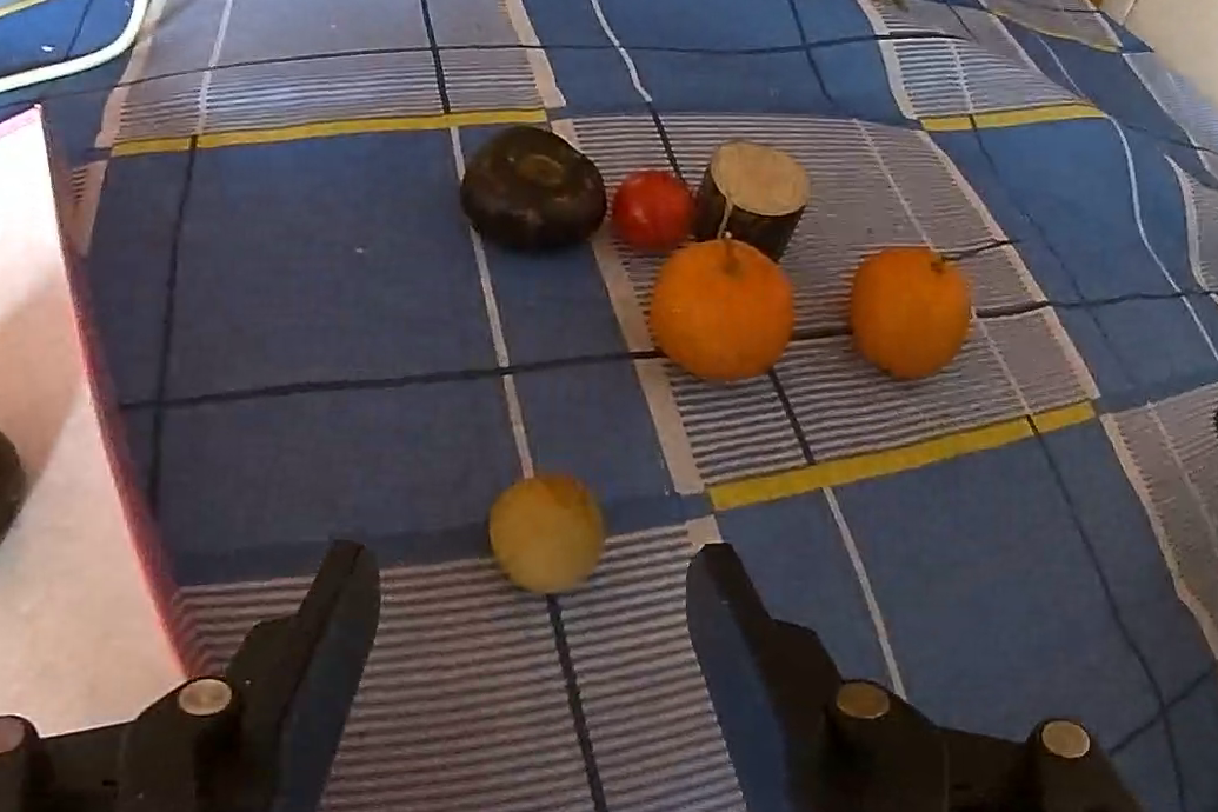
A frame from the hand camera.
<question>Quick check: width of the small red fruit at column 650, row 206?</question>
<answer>0.024 meters</answer>
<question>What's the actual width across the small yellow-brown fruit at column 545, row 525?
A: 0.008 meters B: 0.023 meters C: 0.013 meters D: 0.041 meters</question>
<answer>B</answer>
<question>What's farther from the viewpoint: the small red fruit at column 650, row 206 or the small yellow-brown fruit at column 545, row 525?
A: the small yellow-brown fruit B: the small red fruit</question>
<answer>B</answer>
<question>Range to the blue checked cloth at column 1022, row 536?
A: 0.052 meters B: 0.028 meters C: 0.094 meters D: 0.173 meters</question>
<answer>D</answer>
